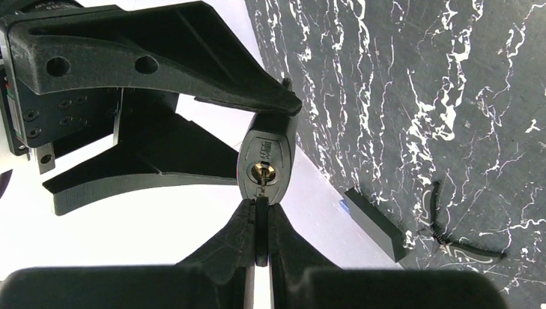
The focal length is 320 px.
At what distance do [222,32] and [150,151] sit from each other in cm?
8.1

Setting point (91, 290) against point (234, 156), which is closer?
point (91, 290)

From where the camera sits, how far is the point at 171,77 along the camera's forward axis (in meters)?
0.14

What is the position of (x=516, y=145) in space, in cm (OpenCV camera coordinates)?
(21.2, -0.8, 28.4)

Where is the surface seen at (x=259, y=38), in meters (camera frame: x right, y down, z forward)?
(-0.032, -0.267, 0.759)

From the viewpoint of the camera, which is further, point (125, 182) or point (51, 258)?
point (51, 258)

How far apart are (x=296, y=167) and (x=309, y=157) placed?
4.8 cm

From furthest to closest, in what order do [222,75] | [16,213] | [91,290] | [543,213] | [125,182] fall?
[16,213]
[543,213]
[125,182]
[222,75]
[91,290]

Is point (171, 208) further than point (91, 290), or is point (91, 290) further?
point (171, 208)

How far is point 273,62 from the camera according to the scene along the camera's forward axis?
0.77 m

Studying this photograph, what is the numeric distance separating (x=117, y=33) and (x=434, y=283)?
144 millimetres

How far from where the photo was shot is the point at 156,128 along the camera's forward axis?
0.21m

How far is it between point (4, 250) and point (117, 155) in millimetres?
932

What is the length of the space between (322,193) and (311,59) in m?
0.44

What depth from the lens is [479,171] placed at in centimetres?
34.4

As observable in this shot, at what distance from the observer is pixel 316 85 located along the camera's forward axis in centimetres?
61.3

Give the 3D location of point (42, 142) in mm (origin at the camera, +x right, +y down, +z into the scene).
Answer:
(-106, -6, 145)

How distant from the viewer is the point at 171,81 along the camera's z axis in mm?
145

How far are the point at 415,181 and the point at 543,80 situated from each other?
0.26 metres

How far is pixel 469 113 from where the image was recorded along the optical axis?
312 mm

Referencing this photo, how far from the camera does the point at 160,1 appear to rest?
0.65m

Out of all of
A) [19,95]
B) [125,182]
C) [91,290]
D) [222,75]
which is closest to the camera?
[91,290]

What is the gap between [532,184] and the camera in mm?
291
